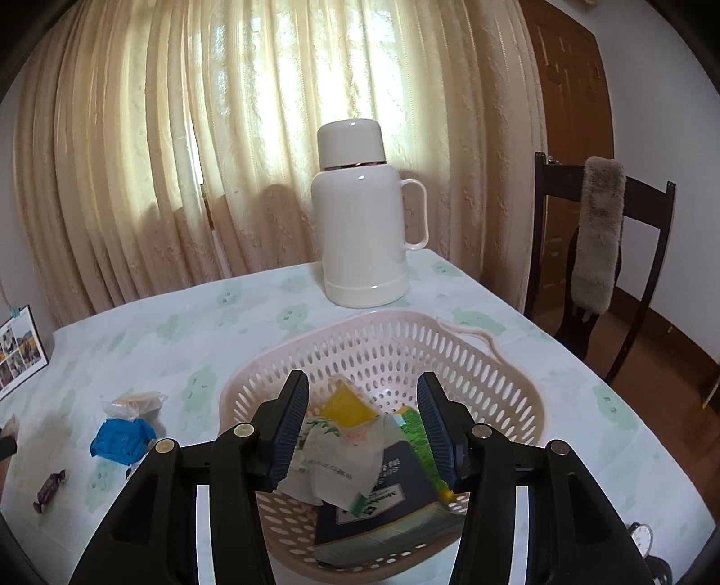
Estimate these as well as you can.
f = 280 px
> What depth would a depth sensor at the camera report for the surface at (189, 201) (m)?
0.703 meters
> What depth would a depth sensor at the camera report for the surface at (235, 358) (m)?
0.298 meters
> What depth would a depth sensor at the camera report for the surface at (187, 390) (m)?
0.252 meters
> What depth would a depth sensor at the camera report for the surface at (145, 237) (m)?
0.748 meters
